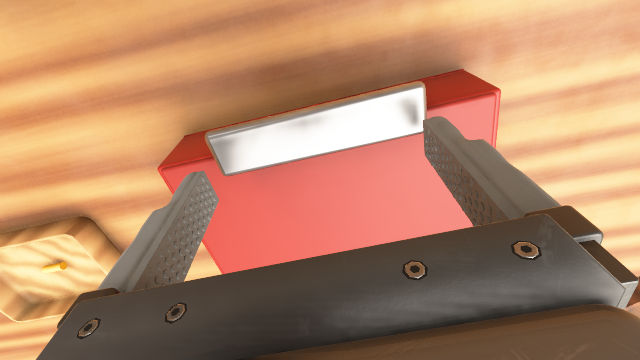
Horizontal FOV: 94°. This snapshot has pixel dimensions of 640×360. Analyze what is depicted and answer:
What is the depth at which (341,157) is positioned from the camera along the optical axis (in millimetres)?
188

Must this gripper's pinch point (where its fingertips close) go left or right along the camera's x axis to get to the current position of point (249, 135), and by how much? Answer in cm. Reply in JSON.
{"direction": "left", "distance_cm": 3.4}

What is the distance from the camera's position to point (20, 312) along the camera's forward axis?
0.324m

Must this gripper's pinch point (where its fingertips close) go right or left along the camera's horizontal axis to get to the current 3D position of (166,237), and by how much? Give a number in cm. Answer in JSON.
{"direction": "left", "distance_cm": 5.5}

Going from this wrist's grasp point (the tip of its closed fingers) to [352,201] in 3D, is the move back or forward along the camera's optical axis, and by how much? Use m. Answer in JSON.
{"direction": "forward", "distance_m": 0.055}

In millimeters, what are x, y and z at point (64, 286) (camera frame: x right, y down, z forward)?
(-281, 117, 328)

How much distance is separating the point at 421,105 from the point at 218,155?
0.112 meters

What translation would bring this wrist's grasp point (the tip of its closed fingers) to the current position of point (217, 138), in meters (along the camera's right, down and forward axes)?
(-0.052, -0.013, 0.007)

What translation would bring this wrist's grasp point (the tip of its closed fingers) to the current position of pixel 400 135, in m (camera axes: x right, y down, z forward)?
(0.047, -0.015, 0.009)

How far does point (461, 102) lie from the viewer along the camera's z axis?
17.1 cm

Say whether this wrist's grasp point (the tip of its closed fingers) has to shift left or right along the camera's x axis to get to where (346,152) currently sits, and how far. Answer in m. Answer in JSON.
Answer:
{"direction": "right", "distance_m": 0.020}

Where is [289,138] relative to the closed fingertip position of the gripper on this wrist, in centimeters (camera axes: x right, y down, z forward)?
(-1.3, -1.3, 0.8)

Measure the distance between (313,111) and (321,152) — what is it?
2.4 centimetres

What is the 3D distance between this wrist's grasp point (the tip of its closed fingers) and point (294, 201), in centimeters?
6.0

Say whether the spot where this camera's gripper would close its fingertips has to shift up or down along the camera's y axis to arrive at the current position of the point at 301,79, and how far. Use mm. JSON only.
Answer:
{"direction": "up", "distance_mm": 65}

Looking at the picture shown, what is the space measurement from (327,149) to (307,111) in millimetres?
24

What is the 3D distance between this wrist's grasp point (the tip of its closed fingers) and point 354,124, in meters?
0.030

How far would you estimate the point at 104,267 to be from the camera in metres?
0.281

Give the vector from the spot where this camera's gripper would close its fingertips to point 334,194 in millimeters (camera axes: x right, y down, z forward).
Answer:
(13, 19, 51)

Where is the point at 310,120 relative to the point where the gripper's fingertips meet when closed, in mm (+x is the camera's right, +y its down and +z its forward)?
(-2, -22, 3)
